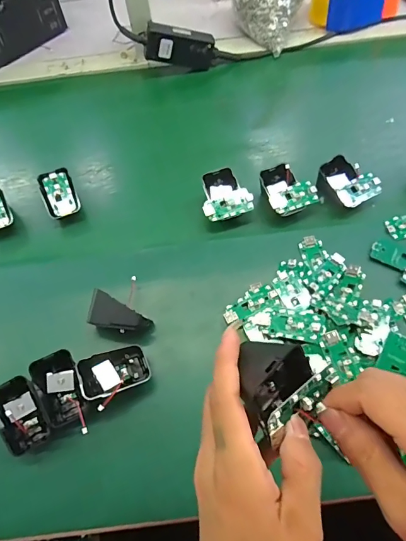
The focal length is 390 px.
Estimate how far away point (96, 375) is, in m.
0.395
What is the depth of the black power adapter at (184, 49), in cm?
66.2
